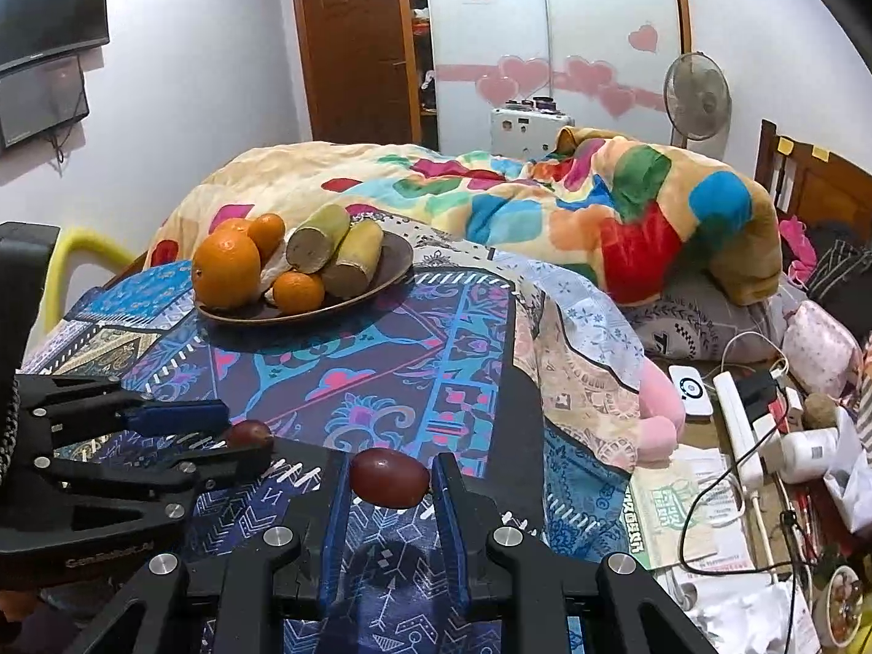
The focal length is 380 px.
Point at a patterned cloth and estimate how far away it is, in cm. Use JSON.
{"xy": [399, 360], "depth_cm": 23.5}
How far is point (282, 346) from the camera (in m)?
0.258
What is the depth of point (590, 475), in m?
0.321
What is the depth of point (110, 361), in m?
0.275
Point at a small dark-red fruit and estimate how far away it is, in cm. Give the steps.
Location: (390, 478)
Endpoints: (385, 507), (393, 450)
Size in pixels = √((393 - 385)² + (507 - 450)²) = 58 px
Real size ≈ 1.9 cm
Distance from the camera = focal length · real size / size in pixels = 380 · 1.9 / 58 = 12.4 cm
